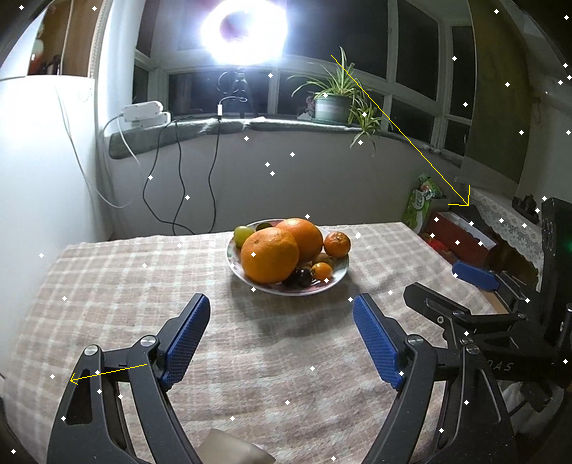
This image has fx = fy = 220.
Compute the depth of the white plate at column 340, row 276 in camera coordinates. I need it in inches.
~10.8 inches

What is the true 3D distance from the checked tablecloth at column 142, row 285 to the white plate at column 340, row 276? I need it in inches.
~10.9 inches

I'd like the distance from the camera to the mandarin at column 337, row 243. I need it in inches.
~11.6 inches

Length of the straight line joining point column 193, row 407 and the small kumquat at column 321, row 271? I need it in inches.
~8.4 inches

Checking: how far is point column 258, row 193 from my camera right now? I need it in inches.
~26.5 inches

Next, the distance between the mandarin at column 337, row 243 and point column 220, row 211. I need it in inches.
~18.6 inches

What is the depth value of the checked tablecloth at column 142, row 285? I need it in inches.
~10.5 inches

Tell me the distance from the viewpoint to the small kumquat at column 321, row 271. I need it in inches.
~10.7 inches

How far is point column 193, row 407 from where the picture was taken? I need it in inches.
~5.6 inches

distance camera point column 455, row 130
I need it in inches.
~56.4 inches

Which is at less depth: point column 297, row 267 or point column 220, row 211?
point column 297, row 267

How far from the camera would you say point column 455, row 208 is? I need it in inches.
~32.5 inches

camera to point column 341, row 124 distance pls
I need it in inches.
~25.3 inches

